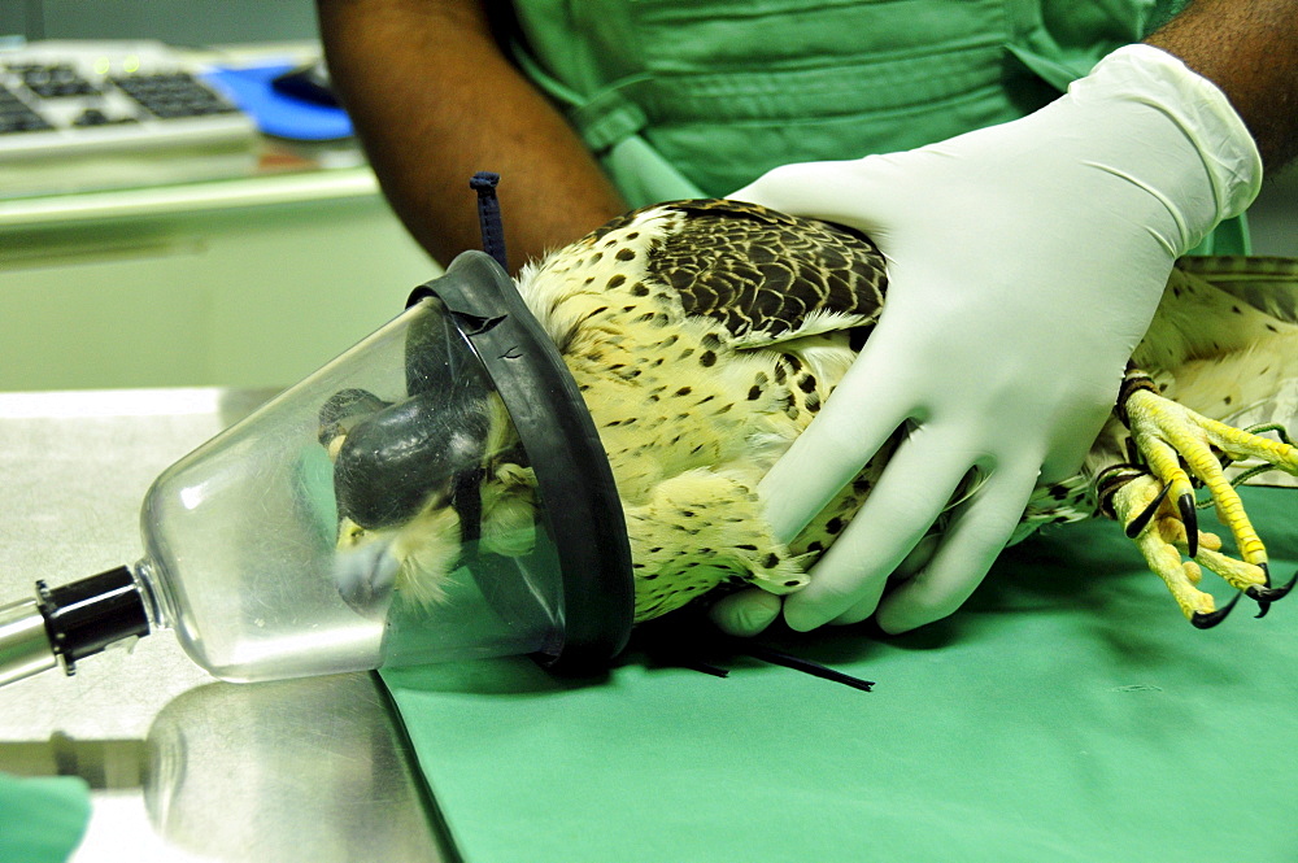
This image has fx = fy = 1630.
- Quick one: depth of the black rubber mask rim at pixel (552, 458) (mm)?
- 415 mm.
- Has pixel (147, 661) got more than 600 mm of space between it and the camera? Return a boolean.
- False
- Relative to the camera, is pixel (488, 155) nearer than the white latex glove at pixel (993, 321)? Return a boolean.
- False
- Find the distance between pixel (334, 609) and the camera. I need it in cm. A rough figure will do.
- 44 cm.
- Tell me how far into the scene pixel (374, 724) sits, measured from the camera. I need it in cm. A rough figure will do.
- 46 cm.
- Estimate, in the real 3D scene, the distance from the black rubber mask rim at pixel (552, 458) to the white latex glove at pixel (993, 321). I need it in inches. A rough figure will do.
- 6 in.
